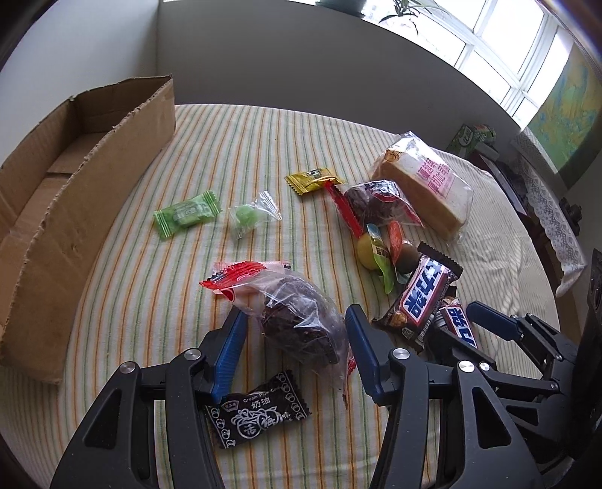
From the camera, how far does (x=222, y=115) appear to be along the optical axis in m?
0.226

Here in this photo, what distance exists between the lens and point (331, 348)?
0.091m

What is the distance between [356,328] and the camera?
0.299ft

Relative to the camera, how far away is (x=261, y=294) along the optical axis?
0.088 m

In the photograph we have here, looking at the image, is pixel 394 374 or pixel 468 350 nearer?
pixel 394 374

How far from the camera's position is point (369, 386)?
0.067 metres

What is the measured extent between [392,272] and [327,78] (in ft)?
2.124

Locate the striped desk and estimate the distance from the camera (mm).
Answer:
(226, 143), 198 mm

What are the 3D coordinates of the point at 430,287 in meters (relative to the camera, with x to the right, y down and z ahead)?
(0.088, 0.025, 0.132)

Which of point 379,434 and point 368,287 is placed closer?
point 379,434

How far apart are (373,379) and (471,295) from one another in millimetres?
172

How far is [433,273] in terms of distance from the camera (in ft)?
0.454

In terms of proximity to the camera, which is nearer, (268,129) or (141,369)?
(141,369)

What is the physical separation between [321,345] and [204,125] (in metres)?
0.238

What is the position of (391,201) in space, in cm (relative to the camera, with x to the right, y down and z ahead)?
(7.0, -3.6, 15.8)

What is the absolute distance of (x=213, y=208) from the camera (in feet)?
0.503

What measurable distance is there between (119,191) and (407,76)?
79.2 cm

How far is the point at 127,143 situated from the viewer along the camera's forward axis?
0.373 feet
